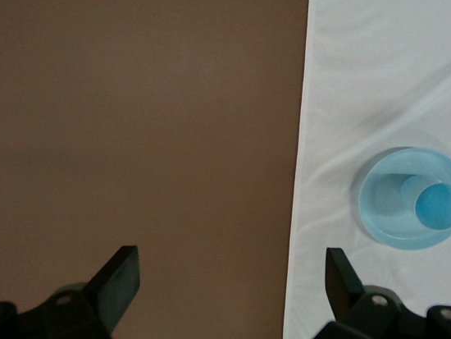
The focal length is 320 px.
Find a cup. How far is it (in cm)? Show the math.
Location: (439, 206)
Opposite edges: (421, 223), (442, 181)
Apparent span = √((442 - 421)² + (223 - 181)²) = 47 px
Real span ≈ 7.2 cm
Depth = focal length × real span / apparent span = 320 × 7.2 / 47 = 49.0 cm
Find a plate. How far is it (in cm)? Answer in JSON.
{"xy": [380, 212], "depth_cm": 56.3}
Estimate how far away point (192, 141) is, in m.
0.576
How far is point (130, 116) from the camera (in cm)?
57.7
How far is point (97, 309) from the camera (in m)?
0.114
